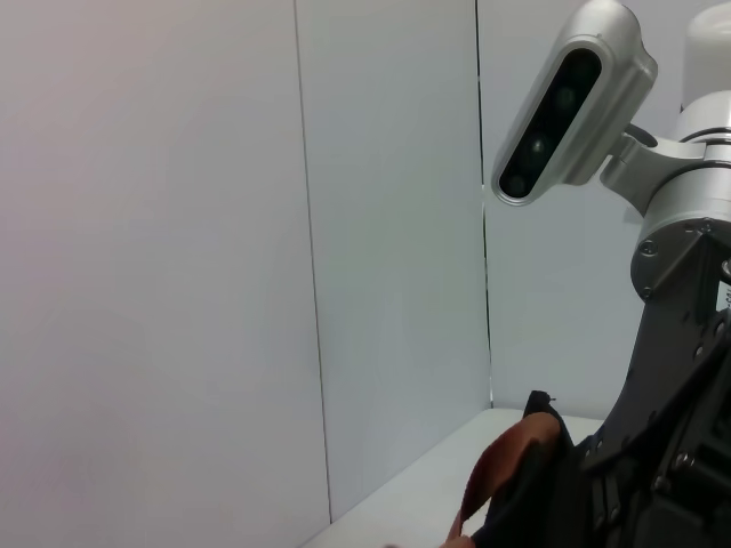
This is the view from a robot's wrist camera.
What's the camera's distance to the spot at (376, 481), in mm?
730 mm

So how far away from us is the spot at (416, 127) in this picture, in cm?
77.9 cm

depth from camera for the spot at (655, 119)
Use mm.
832 mm

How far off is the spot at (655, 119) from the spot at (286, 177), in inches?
19.3 in

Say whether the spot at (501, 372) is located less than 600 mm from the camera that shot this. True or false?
false

